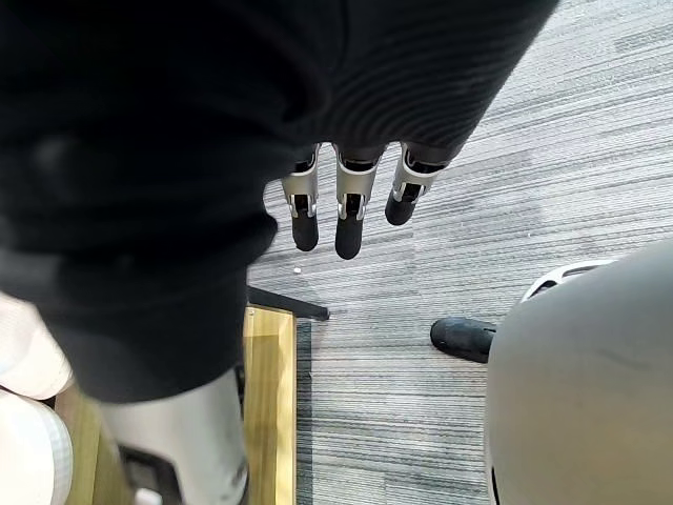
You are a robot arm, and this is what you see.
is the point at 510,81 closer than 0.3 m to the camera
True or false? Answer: False
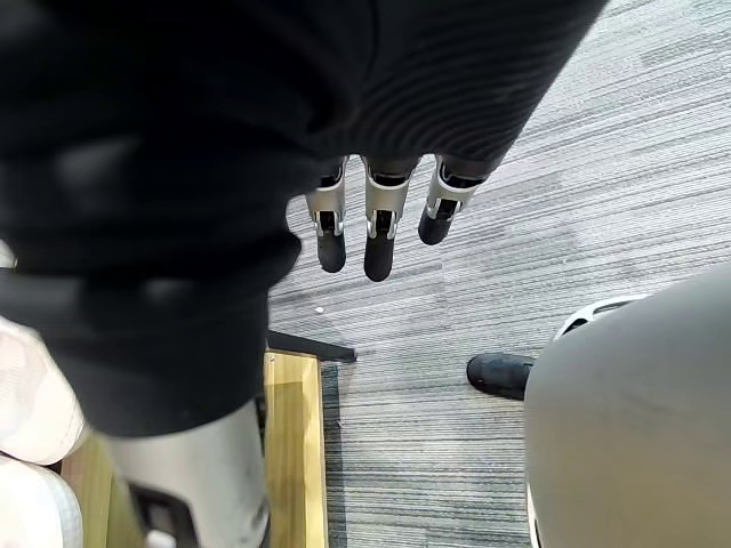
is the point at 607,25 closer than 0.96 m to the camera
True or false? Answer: True
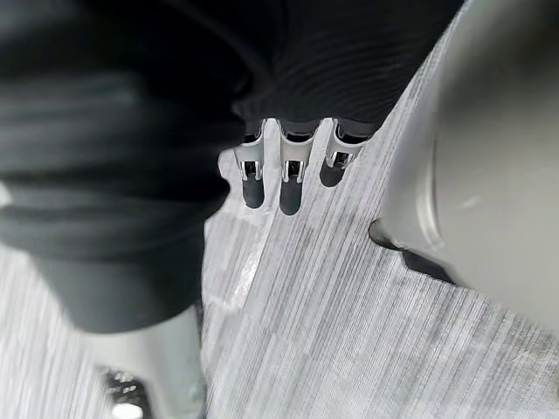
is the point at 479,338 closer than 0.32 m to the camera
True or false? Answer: False
